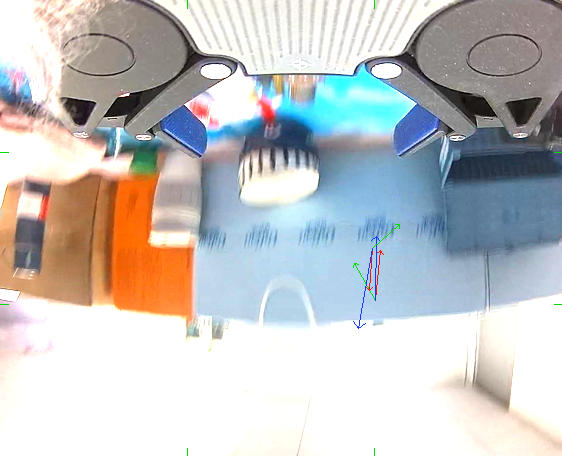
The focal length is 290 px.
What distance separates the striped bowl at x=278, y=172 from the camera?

35.0cm.

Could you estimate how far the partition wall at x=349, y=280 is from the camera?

40.0cm.

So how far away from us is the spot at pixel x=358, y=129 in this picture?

38.7cm.

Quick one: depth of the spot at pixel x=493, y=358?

267.6cm.

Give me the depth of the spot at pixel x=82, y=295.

45.4cm.

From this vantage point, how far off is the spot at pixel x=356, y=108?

33.5cm.

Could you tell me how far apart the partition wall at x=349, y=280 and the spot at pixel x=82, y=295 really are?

48.9cm.

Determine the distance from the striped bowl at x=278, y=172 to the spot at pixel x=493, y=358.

395.1cm.

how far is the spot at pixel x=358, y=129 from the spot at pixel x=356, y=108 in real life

5.5cm.

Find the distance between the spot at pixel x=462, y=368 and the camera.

329.5cm.

